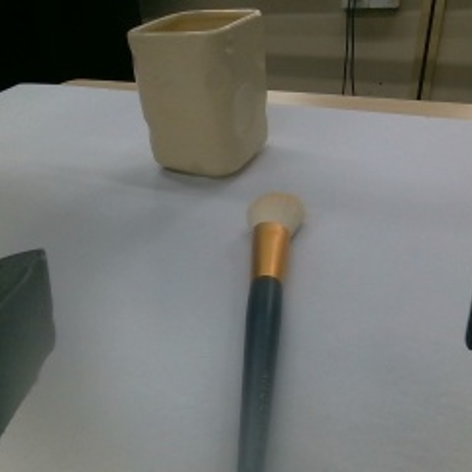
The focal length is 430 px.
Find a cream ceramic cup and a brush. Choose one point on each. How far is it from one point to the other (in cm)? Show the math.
Cream ceramic cup: at (197, 48), depth ≈ 27.6 cm
Brush: at (276, 211), depth ≈ 25.8 cm
Gap across the image ≈ 11.7 cm
Depth gap = 27.6 - 25.8 = 1.8 cm
Total distance = √(gap across the image² + depth gap²) = √(11.7² + 1.8²) = 11.8 cm
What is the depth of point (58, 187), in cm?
35.8
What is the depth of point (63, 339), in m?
0.219
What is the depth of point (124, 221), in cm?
30.4
